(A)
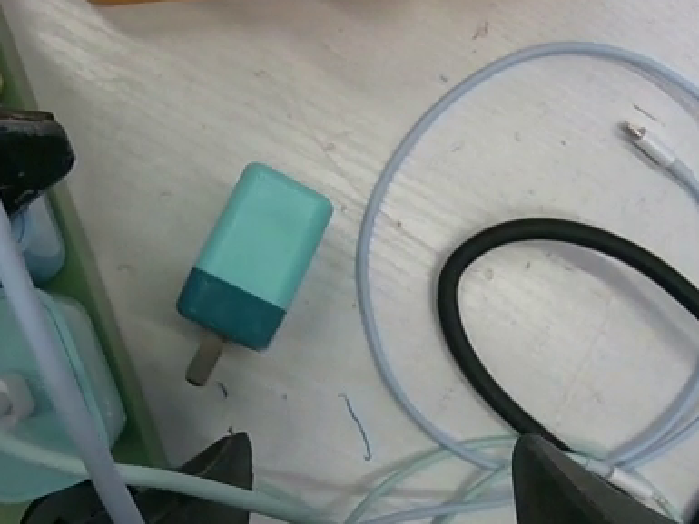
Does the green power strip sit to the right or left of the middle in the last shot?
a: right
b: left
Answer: b
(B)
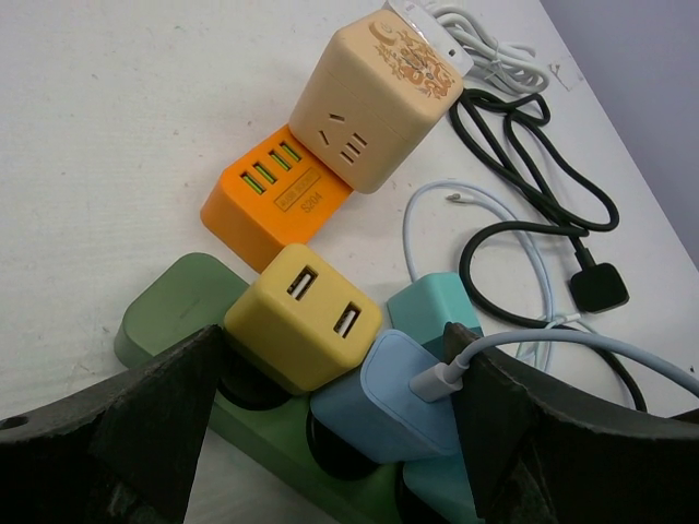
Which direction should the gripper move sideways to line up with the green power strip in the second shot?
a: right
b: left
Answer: b
